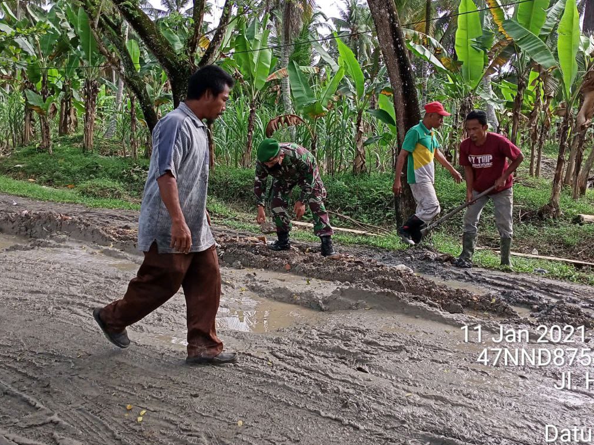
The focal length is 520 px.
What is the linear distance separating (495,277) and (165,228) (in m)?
3.92

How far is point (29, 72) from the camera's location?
43.9 feet

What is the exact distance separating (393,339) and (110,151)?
1367 cm

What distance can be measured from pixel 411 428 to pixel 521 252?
5.59 metres

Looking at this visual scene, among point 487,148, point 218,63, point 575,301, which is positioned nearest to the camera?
point 575,301

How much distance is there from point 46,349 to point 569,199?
9.36 meters

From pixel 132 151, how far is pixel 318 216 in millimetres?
9762

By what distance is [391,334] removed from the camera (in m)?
3.75

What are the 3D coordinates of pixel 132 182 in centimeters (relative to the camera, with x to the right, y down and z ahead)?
(-392, -97, 1246)

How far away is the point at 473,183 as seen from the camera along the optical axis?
19.4ft

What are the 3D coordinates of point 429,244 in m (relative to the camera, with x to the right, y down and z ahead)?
(1.82, 0.29, 7.05)

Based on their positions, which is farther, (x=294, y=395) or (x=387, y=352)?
(x=387, y=352)

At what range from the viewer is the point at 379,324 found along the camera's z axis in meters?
4.02

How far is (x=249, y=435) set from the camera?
2.42m

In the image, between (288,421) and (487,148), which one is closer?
(288,421)

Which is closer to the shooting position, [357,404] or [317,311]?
[357,404]

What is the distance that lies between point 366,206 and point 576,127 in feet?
12.3

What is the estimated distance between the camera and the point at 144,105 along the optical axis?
10.1 metres

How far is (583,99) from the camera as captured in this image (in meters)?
9.26

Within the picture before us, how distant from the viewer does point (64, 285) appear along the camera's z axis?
475 centimetres

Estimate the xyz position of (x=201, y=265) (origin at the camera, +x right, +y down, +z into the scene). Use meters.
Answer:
(-0.56, 0.25, 3.07)

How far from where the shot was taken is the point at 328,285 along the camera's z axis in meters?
5.08

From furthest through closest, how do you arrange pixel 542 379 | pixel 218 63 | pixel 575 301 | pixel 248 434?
pixel 218 63 → pixel 575 301 → pixel 542 379 → pixel 248 434
